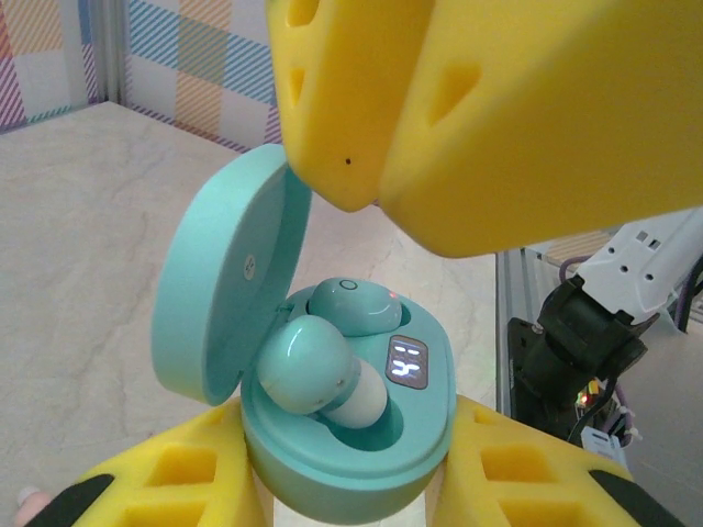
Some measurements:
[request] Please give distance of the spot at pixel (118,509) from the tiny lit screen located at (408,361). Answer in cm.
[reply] 5.5
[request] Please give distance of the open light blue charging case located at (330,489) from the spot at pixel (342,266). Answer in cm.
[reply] 49.7
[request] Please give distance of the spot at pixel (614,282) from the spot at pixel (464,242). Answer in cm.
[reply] 37.6
